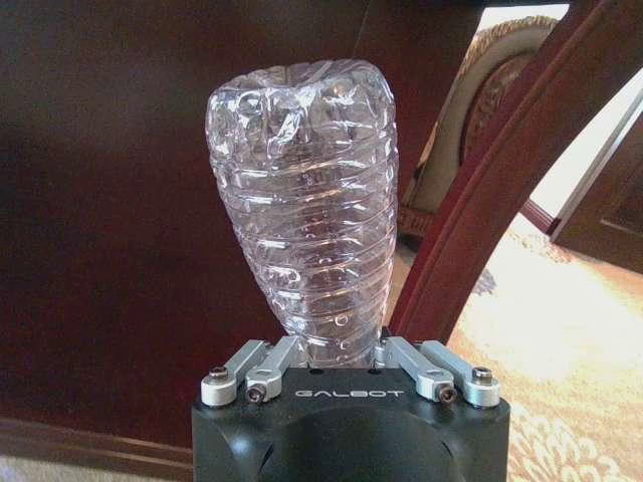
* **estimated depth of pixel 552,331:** 1151 mm.
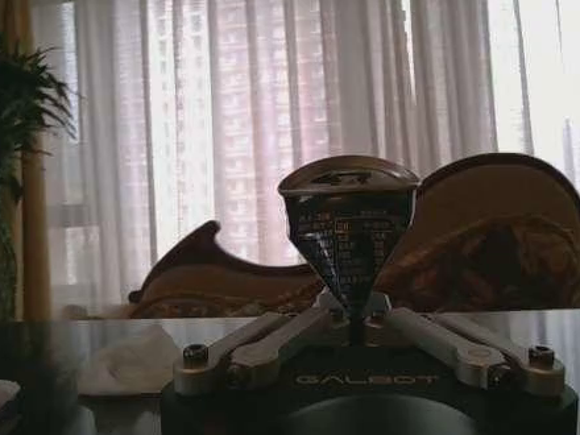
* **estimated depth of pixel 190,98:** 2632 mm.
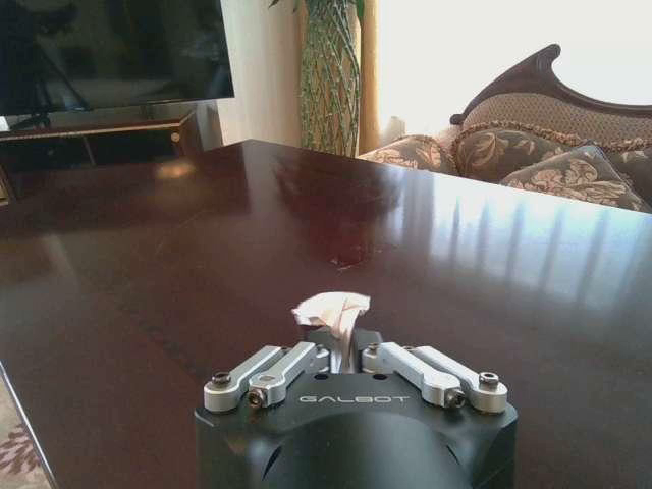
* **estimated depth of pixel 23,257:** 347 mm.
